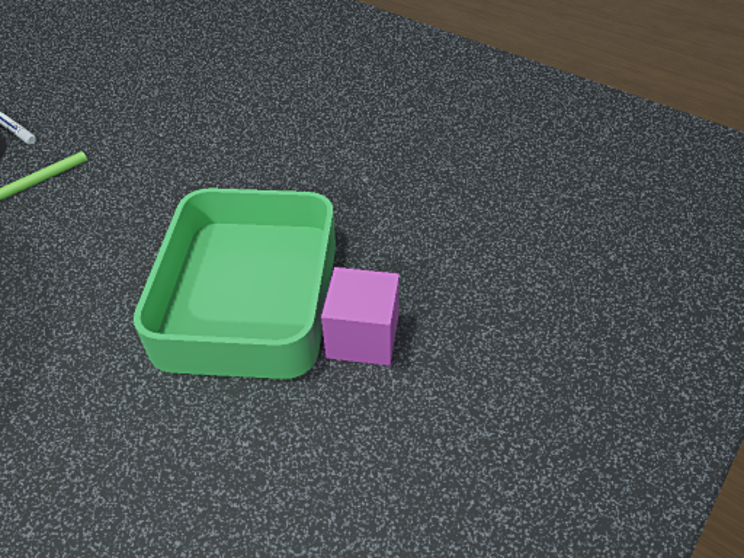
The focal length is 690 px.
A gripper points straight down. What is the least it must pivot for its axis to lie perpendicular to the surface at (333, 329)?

Approximately 90°

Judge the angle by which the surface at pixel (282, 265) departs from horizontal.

Approximately 0°

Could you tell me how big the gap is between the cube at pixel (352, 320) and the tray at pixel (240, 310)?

Approximately 4mm

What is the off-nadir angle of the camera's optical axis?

Approximately 42°

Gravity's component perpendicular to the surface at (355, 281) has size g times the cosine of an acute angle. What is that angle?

Approximately 0°

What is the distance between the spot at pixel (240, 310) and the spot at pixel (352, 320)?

Approximately 74mm

